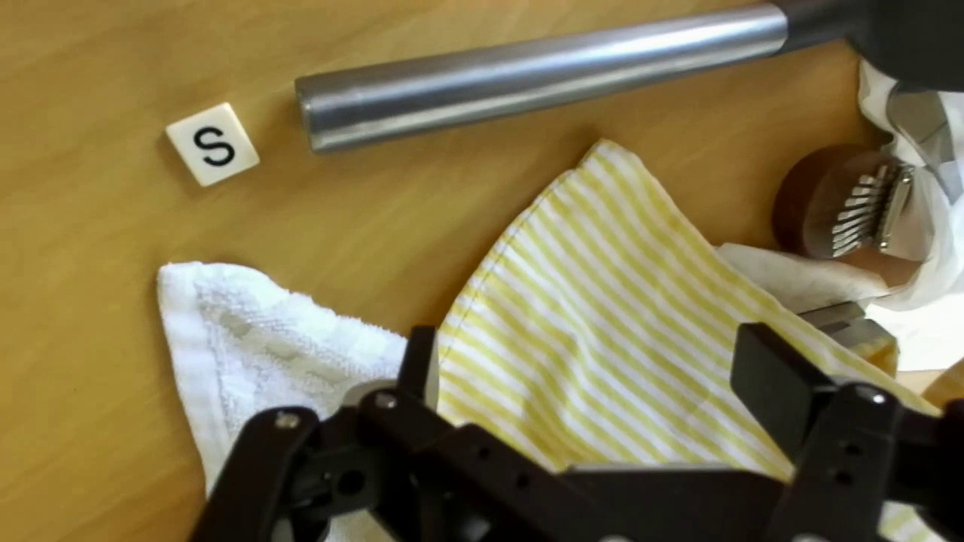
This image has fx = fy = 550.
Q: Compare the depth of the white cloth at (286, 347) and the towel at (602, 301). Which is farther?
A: the towel
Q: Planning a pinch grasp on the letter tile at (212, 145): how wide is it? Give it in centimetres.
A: roughly 1.9 centimetres
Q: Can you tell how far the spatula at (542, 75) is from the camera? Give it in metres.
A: roughly 0.162 metres
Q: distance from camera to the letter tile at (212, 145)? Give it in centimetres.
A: roughly 15.9 centimetres
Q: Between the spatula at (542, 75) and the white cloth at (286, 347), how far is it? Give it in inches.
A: roughly 4.7 inches
